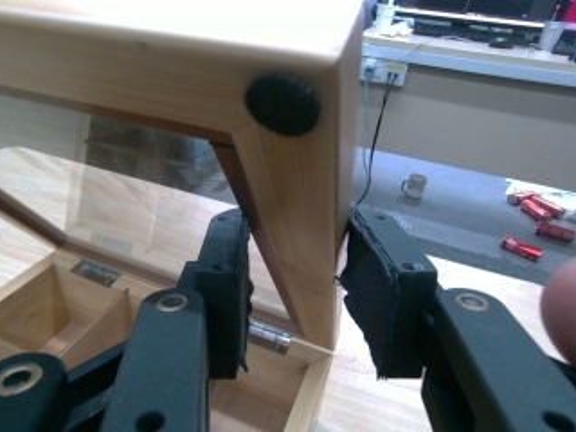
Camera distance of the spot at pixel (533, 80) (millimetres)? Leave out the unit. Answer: 1329
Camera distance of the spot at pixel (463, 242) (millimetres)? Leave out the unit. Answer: 1732
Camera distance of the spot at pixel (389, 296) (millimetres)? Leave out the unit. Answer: 77
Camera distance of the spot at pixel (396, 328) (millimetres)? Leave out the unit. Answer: 78
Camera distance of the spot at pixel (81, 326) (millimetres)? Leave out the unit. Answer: 322
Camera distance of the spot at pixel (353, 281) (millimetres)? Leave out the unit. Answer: 96
